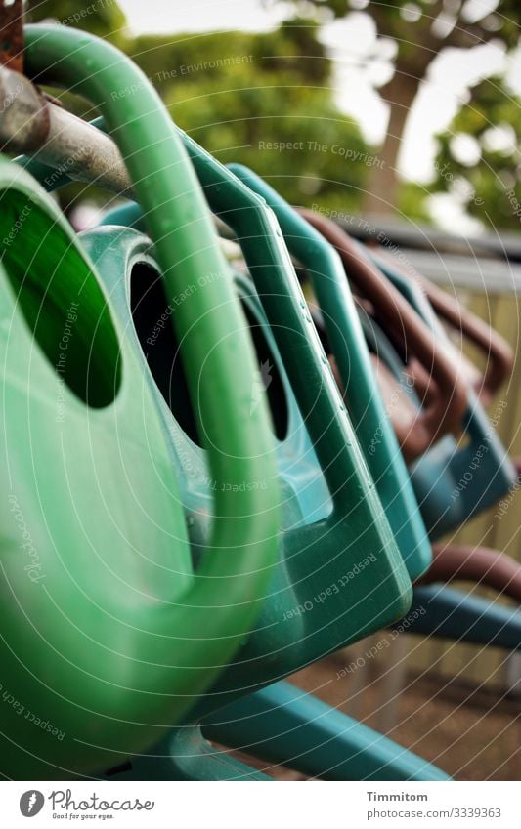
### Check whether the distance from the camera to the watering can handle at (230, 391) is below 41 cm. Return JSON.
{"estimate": false}

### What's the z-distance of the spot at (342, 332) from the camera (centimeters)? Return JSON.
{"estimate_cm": 86.9}

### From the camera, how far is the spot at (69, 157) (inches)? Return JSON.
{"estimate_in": 26.2}

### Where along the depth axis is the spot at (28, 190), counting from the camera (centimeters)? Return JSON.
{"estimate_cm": 67.2}

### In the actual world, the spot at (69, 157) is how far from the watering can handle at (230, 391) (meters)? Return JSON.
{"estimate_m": 0.128}

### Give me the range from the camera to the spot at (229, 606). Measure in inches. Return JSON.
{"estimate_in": 25.7}

